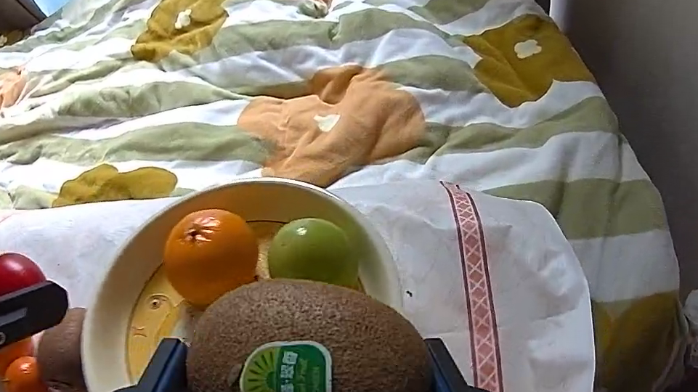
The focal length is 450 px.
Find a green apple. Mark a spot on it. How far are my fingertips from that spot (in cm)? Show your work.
Where the fingertips would meet: at (302, 357), depth ≈ 12.9 cm
Green apple: at (312, 250), depth ≈ 24.1 cm
Forward = object depth - fingertip depth = 24.1 - 12.9 = 11.2 cm
Right of the fingertips ≈ 0.6 cm
Down from the fingertips ≈ -2.8 cm
Distance = sqrt(forward^2 + right^2 + down^2) = sqrt(11.2^2 + 0.6^2 + (-2.8)^2) = 11.6 cm
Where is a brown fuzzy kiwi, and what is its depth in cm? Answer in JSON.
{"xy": [380, 368], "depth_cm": 8.8}
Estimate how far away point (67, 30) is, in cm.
107.5
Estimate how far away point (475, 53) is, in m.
0.674
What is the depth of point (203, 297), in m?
0.267
